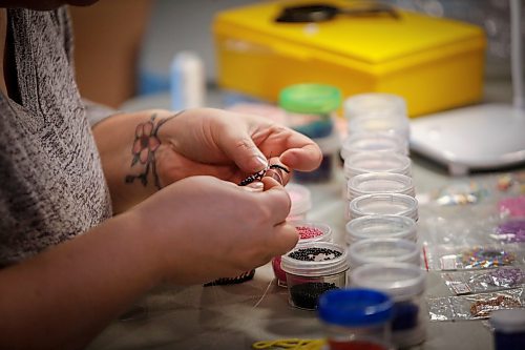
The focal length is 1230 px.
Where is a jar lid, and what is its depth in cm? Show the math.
Pixel: (355, 307)
Opposite edges: (318, 307), (392, 308)
Size in the image = sqrt((392 - 318)^2 + (308 - 307)^2) = 74 px
Actual size ≈ 3.6 cm
Depth = focal length * actual size / size in the image = 1230 * 3.6 / 74 = 59.8 cm
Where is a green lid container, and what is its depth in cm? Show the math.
Pixel: (310, 99)
Opposite edges: (279, 98), (340, 99)
Size in the image = sqrt((340 - 279)^2 + (99 - 98)^2) = 61 px
Actual size ≈ 4.7 cm
Depth = focal length * actual size / size in the image = 1230 * 4.7 / 61 = 94.8 cm
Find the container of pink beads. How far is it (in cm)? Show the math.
Pixel: (305, 238)
Opposite edges: (275, 276), (320, 223)
Size in the image = sqrt((320 - 275)^2 + (276 - 223)^2) = 70 px
Actual size ≈ 4.4 cm
Depth = focal length * actual size / size in the image = 1230 * 4.4 / 70 = 77.3 cm
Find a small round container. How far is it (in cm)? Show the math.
Pixel: (401, 296)
Opposite edges: (379, 264), (423, 340)
Size in the image = sqrt((423 - 379)^2 + (340 - 264)^2) = 88 px
Actual size ≈ 4.6 cm
Depth = focal length * actual size / size in the image = 1230 * 4.6 / 88 = 64.3 cm
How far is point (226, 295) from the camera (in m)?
0.741
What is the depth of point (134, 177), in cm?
81.5
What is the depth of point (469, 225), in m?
0.826
